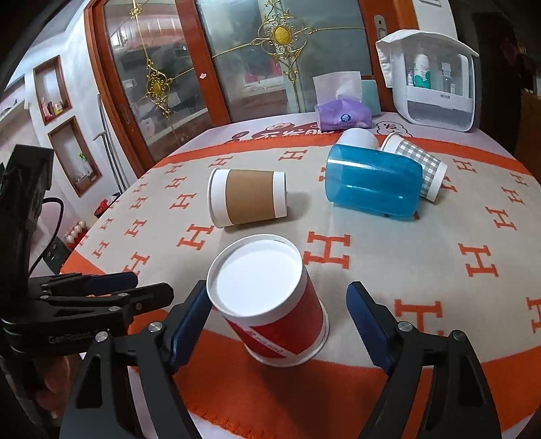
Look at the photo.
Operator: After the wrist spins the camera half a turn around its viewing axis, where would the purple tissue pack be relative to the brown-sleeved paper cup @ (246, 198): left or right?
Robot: left
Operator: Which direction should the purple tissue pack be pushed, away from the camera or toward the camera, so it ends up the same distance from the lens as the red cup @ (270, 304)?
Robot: toward the camera
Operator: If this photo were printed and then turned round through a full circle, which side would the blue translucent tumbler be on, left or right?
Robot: right
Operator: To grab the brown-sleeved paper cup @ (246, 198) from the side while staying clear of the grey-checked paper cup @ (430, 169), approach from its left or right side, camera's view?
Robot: left
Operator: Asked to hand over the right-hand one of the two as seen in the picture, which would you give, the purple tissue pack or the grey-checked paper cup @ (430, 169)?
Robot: the grey-checked paper cup
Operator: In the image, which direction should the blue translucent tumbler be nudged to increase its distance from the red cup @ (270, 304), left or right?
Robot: right
